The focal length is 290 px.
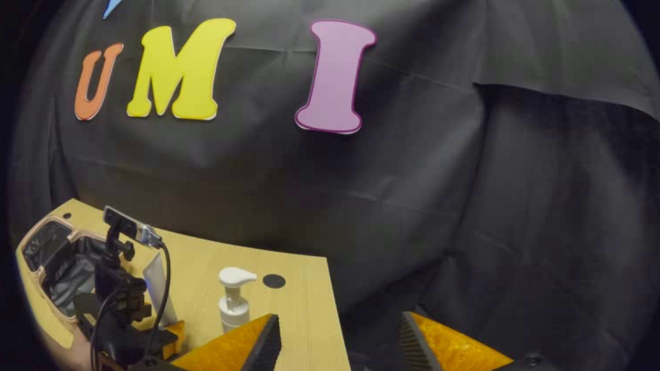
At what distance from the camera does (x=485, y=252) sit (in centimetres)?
70.5

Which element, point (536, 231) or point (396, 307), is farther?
point (396, 307)

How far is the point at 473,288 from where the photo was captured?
71.8 cm

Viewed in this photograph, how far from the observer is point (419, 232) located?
2.626ft

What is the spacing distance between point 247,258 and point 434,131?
0.637 meters

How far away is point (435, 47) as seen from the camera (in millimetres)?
664

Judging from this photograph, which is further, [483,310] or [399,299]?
[399,299]

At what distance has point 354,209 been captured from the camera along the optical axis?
0.742 metres

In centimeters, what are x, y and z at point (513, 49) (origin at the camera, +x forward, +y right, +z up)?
(60.3, 54.4, 47.5)

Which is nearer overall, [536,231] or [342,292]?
[536,231]

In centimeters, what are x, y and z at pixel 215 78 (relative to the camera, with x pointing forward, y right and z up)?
(60.5, -28.8, 30.3)

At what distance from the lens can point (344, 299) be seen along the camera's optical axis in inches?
32.58

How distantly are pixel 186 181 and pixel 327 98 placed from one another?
1.422ft

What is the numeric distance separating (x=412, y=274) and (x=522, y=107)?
69.3 centimetres

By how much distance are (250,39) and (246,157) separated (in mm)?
342

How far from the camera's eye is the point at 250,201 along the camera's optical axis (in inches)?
27.55

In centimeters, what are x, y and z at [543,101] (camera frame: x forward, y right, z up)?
(56.9, 58.9, 27.5)

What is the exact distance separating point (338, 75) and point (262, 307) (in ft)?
1.962

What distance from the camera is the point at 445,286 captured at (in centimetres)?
81.0

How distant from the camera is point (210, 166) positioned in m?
0.654

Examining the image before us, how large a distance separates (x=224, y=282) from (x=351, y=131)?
18.94 inches
